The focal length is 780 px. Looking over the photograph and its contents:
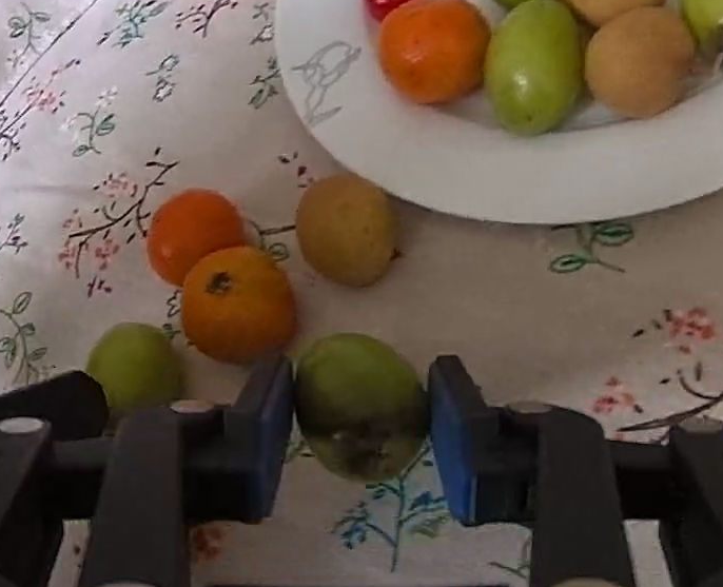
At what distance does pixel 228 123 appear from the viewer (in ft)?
0.87

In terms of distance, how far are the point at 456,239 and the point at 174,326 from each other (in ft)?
0.30

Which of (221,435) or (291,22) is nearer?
(221,435)

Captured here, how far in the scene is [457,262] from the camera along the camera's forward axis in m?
0.20

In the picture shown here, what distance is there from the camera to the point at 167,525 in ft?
0.24

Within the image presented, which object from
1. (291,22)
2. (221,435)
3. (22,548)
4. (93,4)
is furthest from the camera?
(93,4)

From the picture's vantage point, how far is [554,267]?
18.5 centimetres

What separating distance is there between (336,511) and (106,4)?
0.949 feet

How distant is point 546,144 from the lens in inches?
7.65

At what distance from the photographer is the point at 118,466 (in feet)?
0.27

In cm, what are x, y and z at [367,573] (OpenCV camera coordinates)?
(0.1, 6.5, 17.3)

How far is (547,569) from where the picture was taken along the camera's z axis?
0.217ft

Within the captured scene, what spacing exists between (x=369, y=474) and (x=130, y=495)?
66 millimetres

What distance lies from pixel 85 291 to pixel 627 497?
8.31 inches

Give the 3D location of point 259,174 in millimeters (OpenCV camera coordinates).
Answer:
(-32, -37, 246)

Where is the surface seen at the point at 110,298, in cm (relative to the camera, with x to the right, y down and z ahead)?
(-8.3, 0.3, 25.1)

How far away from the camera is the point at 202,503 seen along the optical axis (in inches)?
3.82

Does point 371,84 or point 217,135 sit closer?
point 371,84

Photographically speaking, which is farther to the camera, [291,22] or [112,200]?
[112,200]

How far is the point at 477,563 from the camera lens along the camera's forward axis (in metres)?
0.16

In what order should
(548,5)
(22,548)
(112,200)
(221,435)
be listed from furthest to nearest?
(112,200)
(548,5)
(221,435)
(22,548)

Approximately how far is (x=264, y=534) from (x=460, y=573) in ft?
0.17

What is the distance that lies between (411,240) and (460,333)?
0.104 ft
